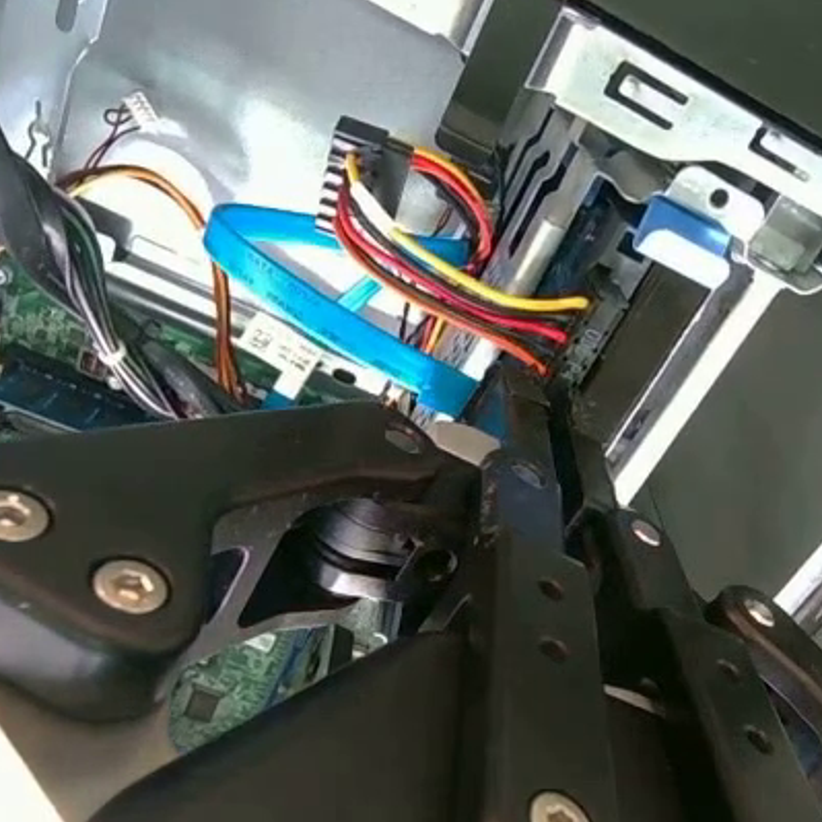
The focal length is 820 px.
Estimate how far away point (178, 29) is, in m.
0.262
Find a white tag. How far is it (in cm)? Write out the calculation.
Position in the image: (270, 340)
Endpoints: (244, 334), (307, 376)
Apparent size = sqrt((307 - 244)^2 + (376 - 334)^2) = 76 px
Real size ≈ 2.3 cm
Depth = focal length * real size / apparent size = 820 * 2.3 / 76 = 24.8 cm
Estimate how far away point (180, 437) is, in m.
0.089
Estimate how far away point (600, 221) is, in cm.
15.0
